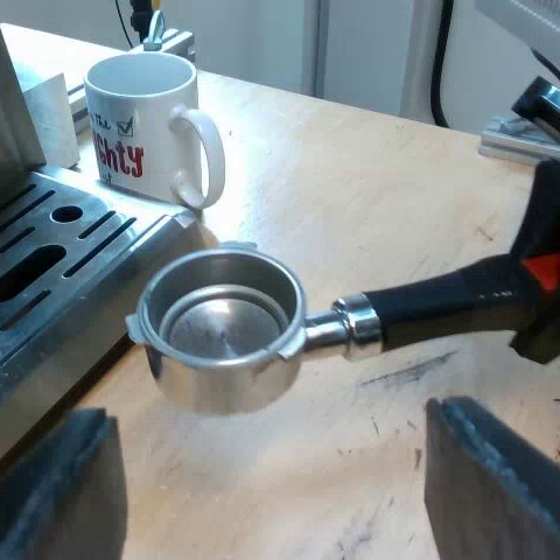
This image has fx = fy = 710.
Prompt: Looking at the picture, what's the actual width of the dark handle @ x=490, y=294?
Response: My estimate is 2.5 cm.

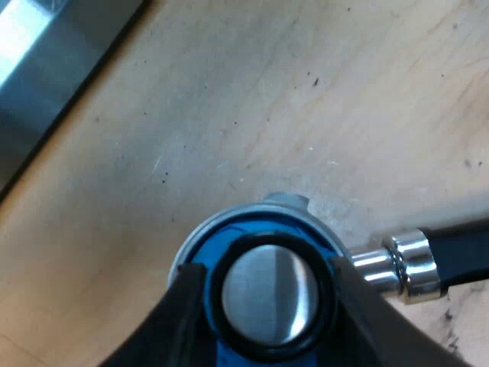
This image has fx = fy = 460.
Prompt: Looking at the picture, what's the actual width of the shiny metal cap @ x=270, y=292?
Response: My estimate is 1.8 cm.

